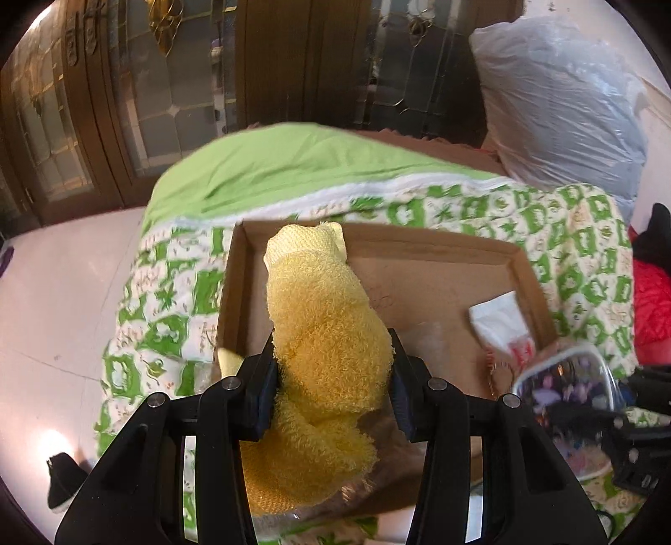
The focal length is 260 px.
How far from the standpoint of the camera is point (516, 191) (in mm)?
276

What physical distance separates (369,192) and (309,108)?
2.255 ft

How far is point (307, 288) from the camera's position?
9.3 cm

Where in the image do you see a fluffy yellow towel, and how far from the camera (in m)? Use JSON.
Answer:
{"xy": [323, 331], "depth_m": 0.087}

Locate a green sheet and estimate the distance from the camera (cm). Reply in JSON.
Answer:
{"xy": [294, 168], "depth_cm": 26.1}

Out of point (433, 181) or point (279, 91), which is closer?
point (433, 181)

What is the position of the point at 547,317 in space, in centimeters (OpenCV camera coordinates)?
(22.2, 4.6, 19.5)

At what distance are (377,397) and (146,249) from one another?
0.273 metres

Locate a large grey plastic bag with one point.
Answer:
[558,97]

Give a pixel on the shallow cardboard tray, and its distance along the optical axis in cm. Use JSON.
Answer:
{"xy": [440, 247], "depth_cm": 23.2}

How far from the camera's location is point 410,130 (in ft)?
2.817

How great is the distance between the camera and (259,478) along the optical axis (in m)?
0.070

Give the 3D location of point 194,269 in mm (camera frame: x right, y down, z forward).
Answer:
(-121, -4, 206)

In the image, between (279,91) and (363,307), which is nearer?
(363,307)

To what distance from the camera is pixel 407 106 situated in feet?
2.549

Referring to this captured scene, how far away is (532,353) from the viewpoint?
0.554 ft

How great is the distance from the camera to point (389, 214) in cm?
27.5

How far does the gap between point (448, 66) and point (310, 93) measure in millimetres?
516

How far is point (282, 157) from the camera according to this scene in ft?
0.845

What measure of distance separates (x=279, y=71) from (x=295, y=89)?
84mm

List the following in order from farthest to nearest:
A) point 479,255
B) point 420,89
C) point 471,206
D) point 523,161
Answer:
point 420,89 → point 523,161 → point 471,206 → point 479,255
